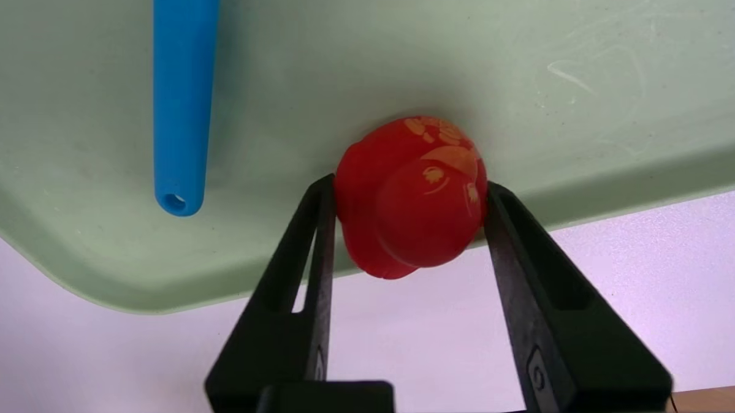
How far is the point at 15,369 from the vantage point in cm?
21.9

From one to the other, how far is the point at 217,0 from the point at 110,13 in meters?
0.036

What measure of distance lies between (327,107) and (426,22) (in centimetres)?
3.7

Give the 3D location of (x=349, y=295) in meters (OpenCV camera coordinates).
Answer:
(-0.008, 0.037, 0.167)

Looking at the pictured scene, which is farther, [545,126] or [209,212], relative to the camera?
[209,212]

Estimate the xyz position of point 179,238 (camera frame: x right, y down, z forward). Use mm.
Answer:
(-72, 12, 153)

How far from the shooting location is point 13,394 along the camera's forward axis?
23.6 centimetres

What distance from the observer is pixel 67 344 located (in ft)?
0.663

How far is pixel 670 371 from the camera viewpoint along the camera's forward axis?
0.608 ft

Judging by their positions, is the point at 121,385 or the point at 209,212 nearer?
the point at 209,212

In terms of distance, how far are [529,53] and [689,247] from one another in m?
0.101

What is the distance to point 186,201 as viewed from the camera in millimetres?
117

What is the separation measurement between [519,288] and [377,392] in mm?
50

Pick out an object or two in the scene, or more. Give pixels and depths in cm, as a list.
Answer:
- red duck (413, 197): 11.4 cm
- tray (536, 73): 10.9 cm

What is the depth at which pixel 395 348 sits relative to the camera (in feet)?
0.615

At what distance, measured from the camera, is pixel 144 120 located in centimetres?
12.4

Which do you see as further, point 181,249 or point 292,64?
point 181,249

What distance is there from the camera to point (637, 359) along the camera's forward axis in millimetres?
72
